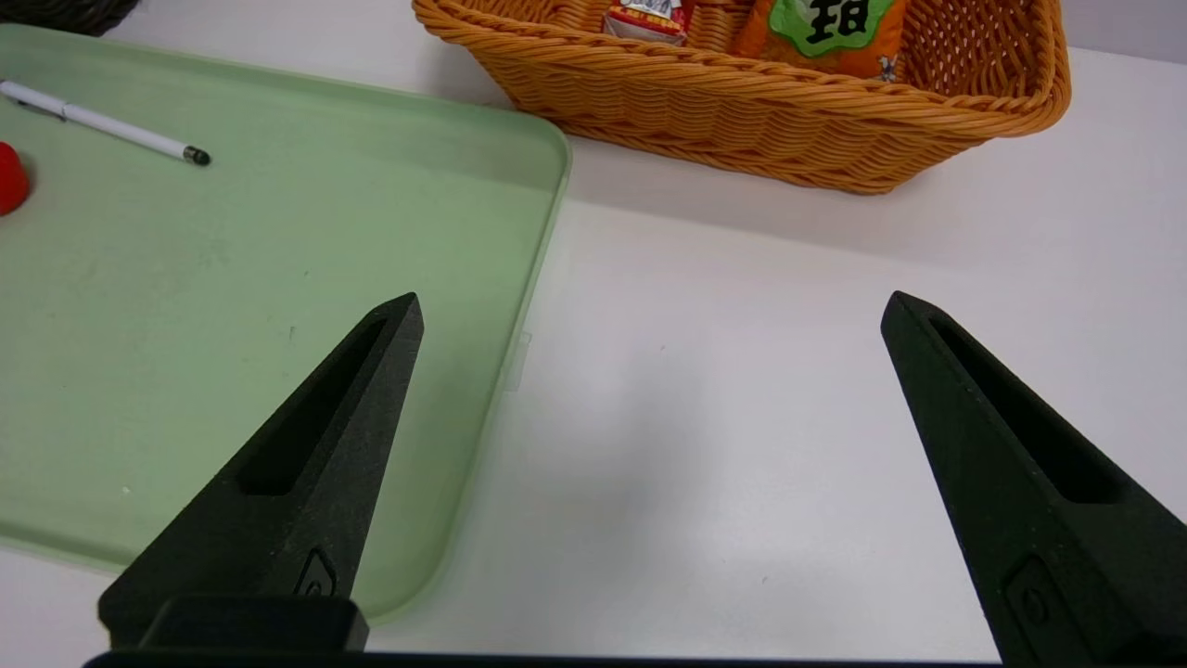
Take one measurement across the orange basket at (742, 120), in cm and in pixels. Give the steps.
Real span ≈ 26.0 cm
Edge pixels: (509, 96), (1069, 96)
Apparent span = 1069 - 509 = 560 px
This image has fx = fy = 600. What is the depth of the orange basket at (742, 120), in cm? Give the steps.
Depth = focal length * real span / apparent span = 600 * 26.0 / 560 = 27.9 cm
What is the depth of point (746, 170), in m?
0.336
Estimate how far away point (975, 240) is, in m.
0.324
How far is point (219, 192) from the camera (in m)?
0.323
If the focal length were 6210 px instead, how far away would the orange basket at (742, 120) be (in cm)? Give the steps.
Depth = focal length * real span / apparent span = 6210 * 26.0 / 560 = 288.3 cm
